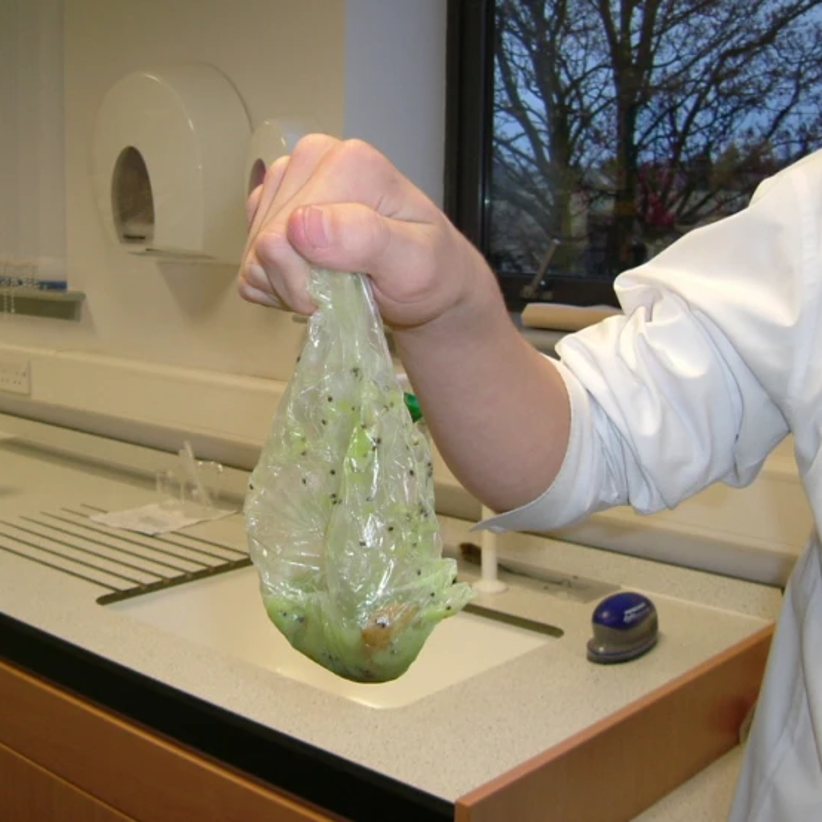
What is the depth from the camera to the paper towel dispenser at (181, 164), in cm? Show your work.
Edges: (170, 67), (170, 256)
Real size across the view ≈ 32.5 cm
Size in pixels = 256 − 67 = 189 px
Focal length ≈ 1110 px
Depth = focal length × real size ÷ size in pixels = 1110 × 32.5 ÷ 189 = 190.9 cm
